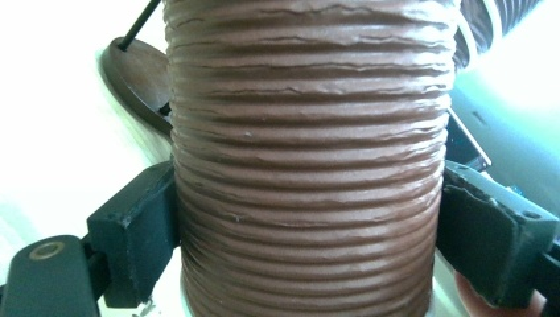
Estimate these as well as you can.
From where this photo was taken, how far away is the point at <518, 291>? Measure in centimetres. Approximately 6.4 cm.
Does the point at <505, 112> lie farther from the camera than the point at <218, 110>? Yes.
How do the point at <116, 13> and the point at <296, 258> compare, which is closer to the camera? The point at <296, 258>.
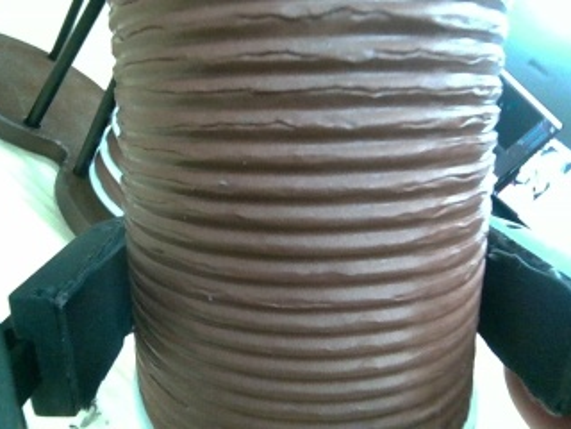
From where this photo was taken, how far away is the point at <539, 181>? Measure in centimetres. Approximately 176.1 cm.
Does the point at <530, 181> lie farther from the camera than the point at <423, 127>? Yes.
How do the point at <500, 138> and the point at <18, 36> compare, which is closer to the camera? The point at <18, 36>.
